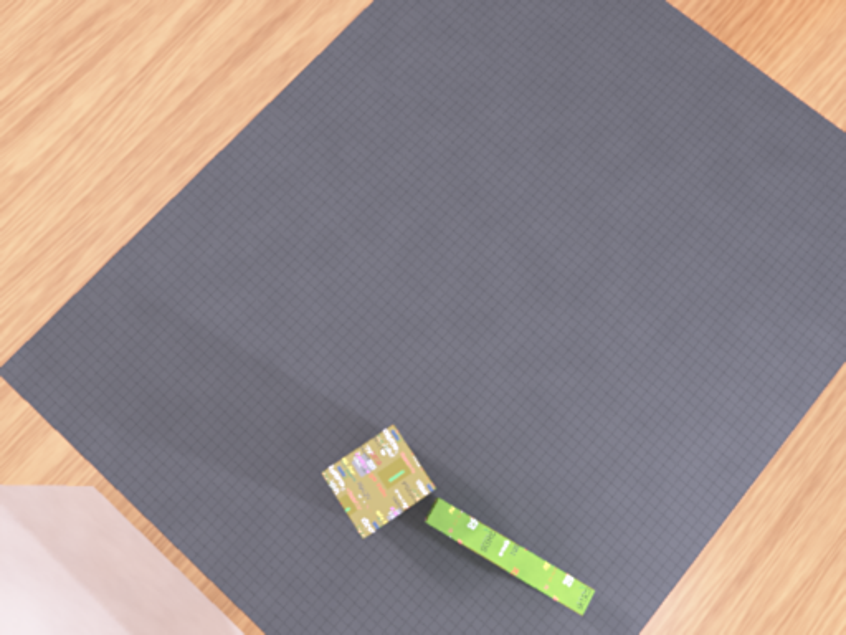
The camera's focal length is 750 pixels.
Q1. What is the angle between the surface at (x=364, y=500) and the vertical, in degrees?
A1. 90

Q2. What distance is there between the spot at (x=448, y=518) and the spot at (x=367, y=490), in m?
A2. 0.160

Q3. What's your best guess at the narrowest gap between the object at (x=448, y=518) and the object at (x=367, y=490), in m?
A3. 0.014

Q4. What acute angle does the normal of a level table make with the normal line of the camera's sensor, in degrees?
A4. 13

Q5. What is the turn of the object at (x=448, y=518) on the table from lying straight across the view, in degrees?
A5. 30

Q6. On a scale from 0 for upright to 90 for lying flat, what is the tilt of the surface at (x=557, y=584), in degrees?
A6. 90

